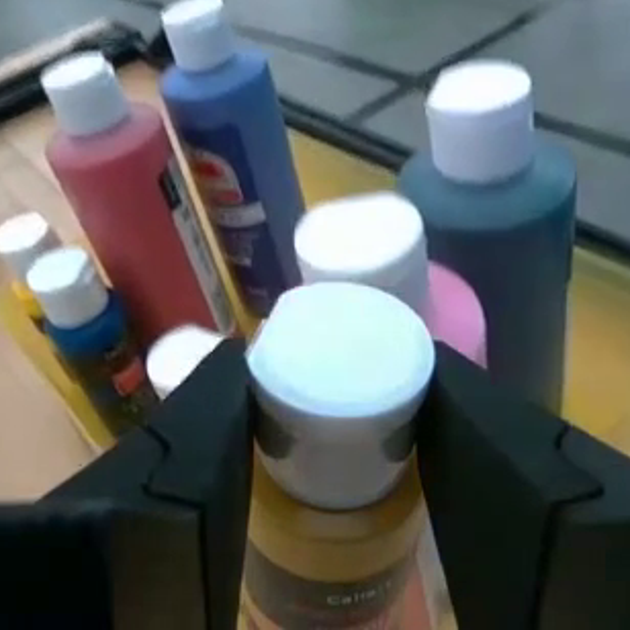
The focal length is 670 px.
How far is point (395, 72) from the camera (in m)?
2.433
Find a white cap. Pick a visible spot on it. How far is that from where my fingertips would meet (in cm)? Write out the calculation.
Where the fingertips would meet: pixel (339, 370), depth ≈ 10.9 cm
White cap: pixel (336, 363), depth ≈ 9.3 cm
Ahead = object depth - fingertip depth = 9.3 - 10.9 = -1.6 cm
Right of the fingertips ≈ -0.2 cm
Down from the fingertips ≈ -0.4 cm
Straight-line distance = √(ahead² + right² + down²) = √((-1.6)² + (-0.2)² + (-0.4)²) = 1.7 cm
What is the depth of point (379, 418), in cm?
8.7
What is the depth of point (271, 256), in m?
0.328
